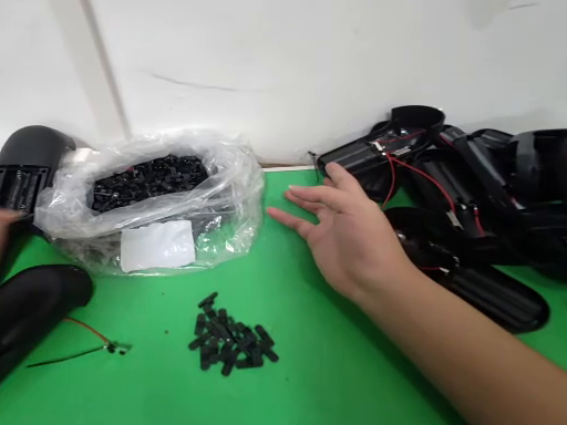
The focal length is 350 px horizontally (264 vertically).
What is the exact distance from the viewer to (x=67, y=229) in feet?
0.895

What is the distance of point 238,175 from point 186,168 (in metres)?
0.087

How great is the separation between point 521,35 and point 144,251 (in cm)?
45.5

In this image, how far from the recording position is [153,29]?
0.832 feet

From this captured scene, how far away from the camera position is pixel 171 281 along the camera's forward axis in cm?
31.5

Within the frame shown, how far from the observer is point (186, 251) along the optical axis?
0.329 metres

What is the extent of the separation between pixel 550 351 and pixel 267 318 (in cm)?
20.3

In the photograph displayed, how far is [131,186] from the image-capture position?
0.355 metres

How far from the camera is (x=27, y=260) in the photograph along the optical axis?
30.8 centimetres

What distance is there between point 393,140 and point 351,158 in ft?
0.180

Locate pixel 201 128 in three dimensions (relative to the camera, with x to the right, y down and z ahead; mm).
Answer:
(-92, -127, 380)

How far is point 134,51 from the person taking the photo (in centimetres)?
26.9

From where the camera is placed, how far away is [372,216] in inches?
10.86

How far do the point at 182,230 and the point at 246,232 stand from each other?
62 mm

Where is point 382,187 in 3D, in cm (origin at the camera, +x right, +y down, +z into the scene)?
(10.0, -3.7, 39.9)

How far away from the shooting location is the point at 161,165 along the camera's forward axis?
38.8 cm

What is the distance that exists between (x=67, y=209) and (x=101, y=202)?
0.050 m

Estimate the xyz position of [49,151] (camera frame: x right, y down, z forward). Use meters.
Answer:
(-0.225, -0.075, 0.294)
